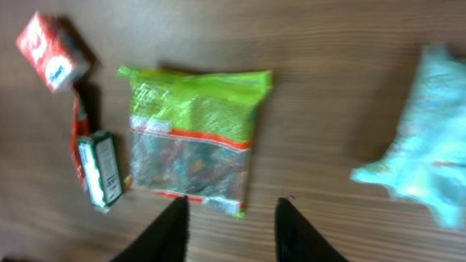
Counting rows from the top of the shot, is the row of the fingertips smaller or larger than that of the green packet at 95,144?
larger
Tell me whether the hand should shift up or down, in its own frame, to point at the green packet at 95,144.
down
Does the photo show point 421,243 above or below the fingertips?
below
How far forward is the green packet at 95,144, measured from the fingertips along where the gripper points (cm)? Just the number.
20.1
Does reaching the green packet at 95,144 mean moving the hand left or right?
left
